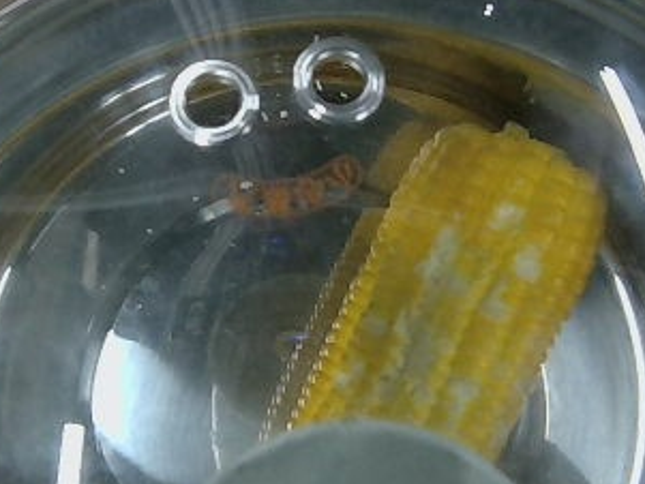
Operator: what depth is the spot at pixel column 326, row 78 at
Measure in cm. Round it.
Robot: 21
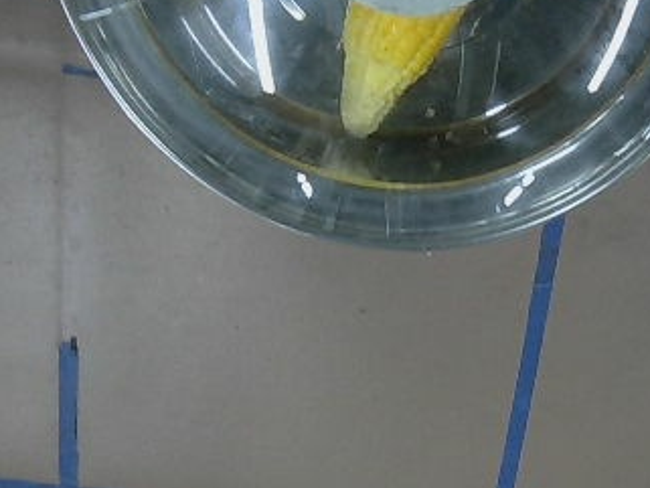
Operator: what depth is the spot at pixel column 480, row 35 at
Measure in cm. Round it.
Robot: 42
